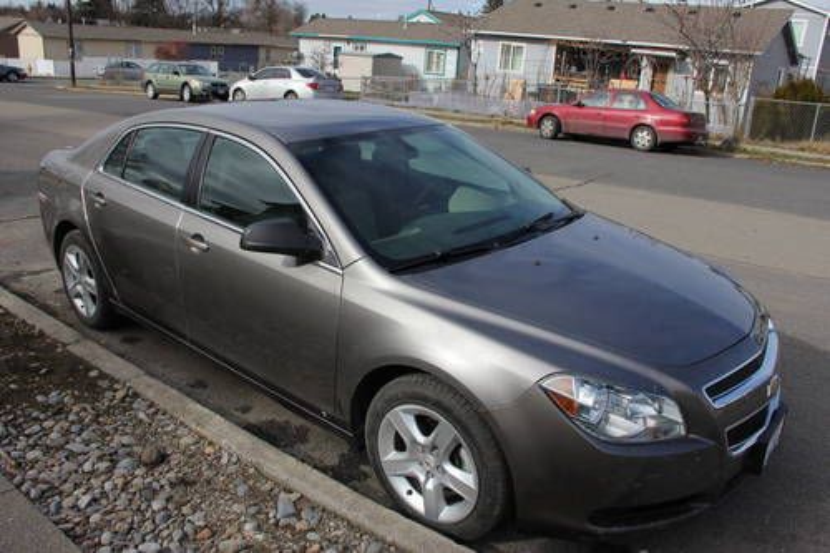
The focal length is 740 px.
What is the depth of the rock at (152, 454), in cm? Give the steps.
Opposite edges: (139, 455), (166, 455)
Physical span ≈ 12.7 cm
Span in the image = 166 − 139 = 27 px
Distance = focal length × physical span / span in the image = 740 × 12.7 / 27 = 348.1 cm
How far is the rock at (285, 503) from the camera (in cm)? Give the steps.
Opposite edges: (285, 492), (285, 518)
Physical span ≈ 10.9 cm
Span in the image = 518 − 492 = 26 px
Distance = focal length × physical span / span in the image = 740 × 10.9 / 26 = 310.2 cm
